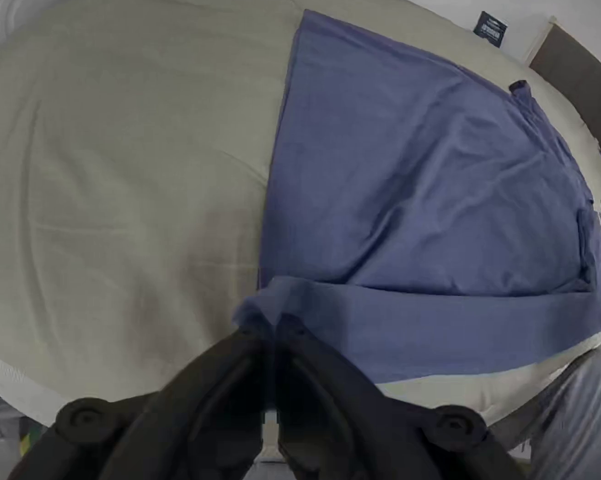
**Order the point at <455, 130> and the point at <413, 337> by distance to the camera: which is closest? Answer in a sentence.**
The nearer to the camera, of the point at <455, 130> and the point at <413, 337>, is the point at <413, 337>.

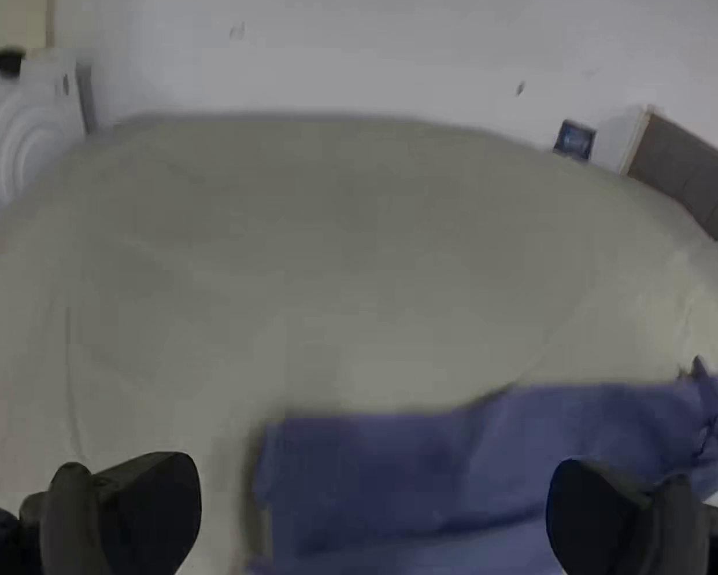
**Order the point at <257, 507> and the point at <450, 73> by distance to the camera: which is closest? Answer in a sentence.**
The nearer to the camera, of the point at <257, 507> and the point at <450, 73>, is the point at <257, 507>.

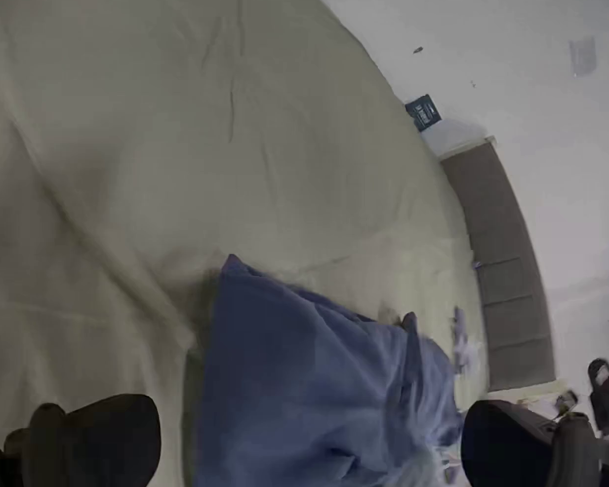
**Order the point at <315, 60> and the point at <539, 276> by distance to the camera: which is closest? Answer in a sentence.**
The nearer to the camera, of the point at <315, 60> and the point at <539, 276>, is the point at <315, 60>.

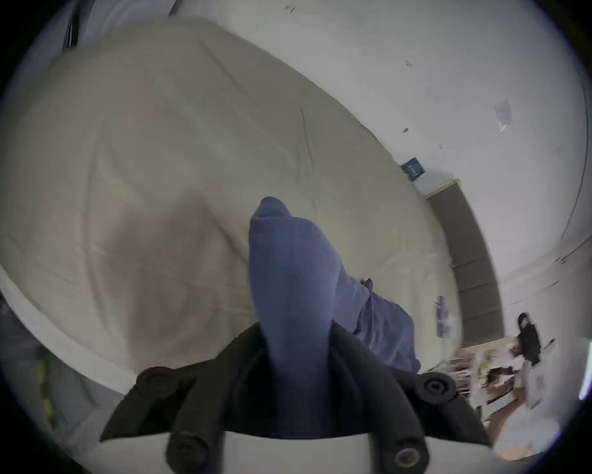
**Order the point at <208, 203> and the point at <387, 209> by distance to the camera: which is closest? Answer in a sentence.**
The nearer to the camera, of the point at <208, 203> and the point at <387, 209>, is the point at <208, 203>.

